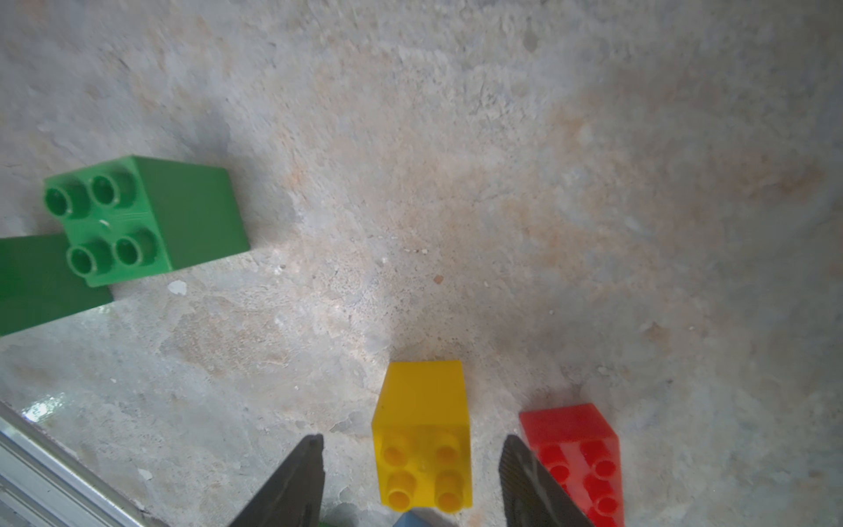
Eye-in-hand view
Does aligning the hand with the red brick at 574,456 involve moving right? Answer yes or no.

Yes

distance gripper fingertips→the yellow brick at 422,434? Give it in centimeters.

0.6 cm away.

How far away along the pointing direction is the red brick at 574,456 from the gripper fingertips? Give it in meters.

About 0.011 m.

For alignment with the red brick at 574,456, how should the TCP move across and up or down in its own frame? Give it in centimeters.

The gripper should go 6.2 cm to the right and 2.0 cm down.

